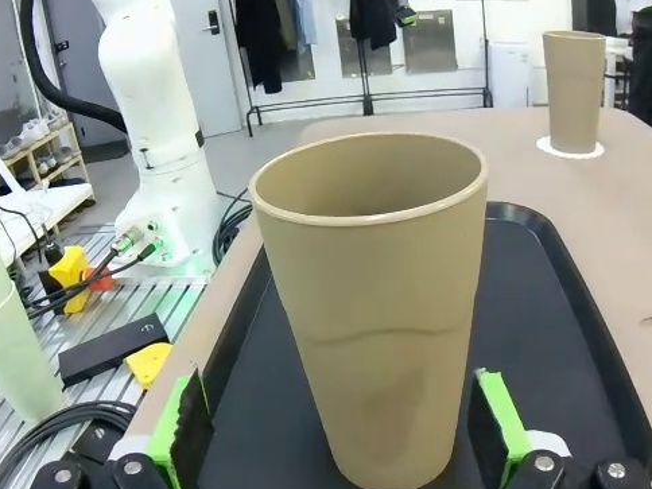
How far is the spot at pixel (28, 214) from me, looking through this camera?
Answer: Around 0.905 metres.
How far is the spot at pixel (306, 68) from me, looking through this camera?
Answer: Around 3.693 metres.
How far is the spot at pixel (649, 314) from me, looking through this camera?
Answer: Around 0.304 metres.
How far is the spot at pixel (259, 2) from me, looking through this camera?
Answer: Around 3.340 metres.
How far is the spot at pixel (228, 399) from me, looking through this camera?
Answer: Around 0.298 metres.
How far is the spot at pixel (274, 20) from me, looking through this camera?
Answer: Around 3.412 metres.
